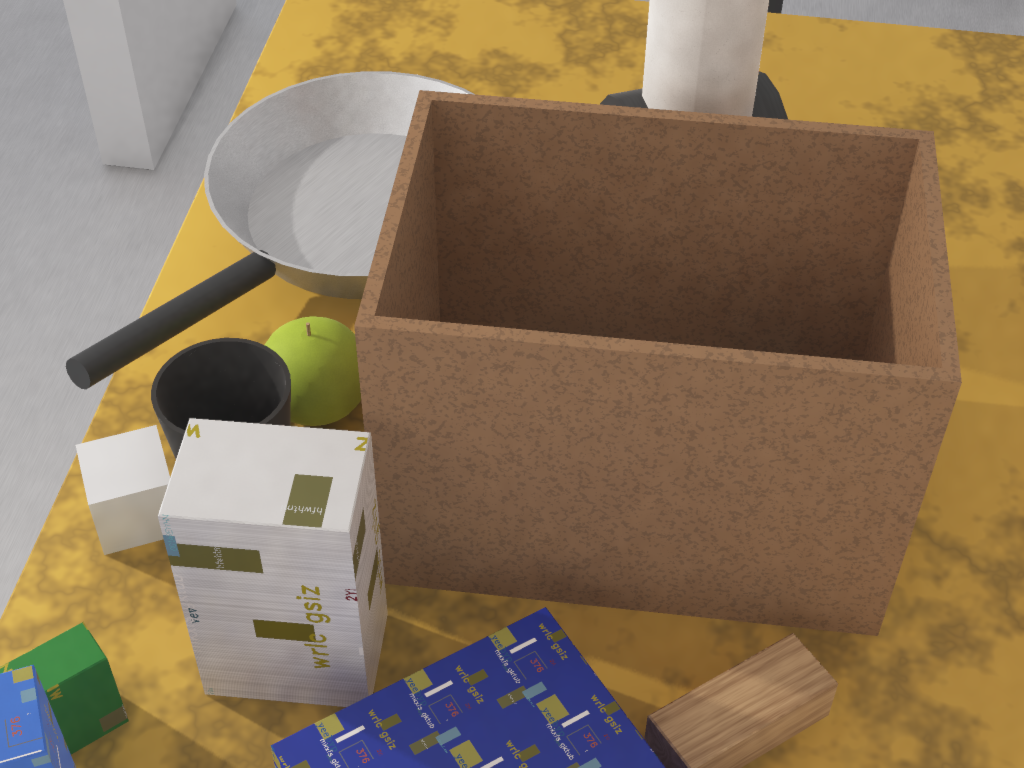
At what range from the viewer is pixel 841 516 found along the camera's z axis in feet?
2.68

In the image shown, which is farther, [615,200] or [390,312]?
[615,200]

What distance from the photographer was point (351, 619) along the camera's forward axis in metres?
0.79

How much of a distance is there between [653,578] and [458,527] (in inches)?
4.65

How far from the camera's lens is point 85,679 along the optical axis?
0.80 metres

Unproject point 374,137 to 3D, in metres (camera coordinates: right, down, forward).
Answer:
(-0.110, -0.198, 1.207)

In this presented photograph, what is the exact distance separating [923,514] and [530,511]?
274 millimetres

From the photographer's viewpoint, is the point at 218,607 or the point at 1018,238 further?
the point at 1018,238

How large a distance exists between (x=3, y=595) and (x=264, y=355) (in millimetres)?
1153

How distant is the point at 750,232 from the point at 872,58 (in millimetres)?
443

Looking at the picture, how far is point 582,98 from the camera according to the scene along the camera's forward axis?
1.25 metres

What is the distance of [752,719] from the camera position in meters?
0.81

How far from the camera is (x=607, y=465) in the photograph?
0.81 meters

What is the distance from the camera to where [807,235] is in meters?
0.92

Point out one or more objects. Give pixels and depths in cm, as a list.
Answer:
- box [278,560]: 75.7 cm
- block [743,710]: 81.7 cm

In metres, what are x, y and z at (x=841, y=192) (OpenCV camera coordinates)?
(0.196, -0.114, 0.896)

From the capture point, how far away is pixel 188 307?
1.00 m
